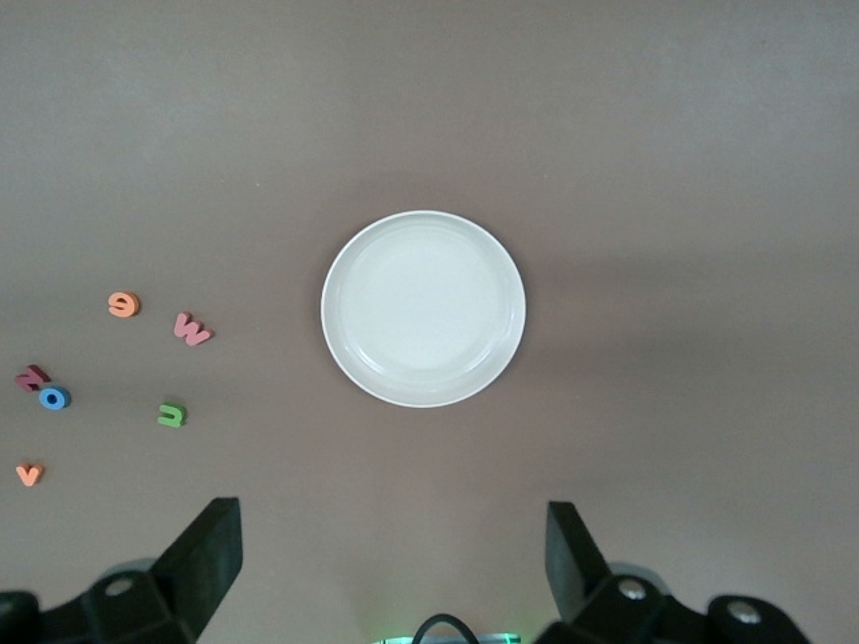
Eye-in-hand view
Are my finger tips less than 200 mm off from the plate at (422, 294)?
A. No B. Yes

A.

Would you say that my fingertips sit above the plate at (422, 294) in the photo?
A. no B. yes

A.

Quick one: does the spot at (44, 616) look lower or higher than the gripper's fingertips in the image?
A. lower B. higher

A.

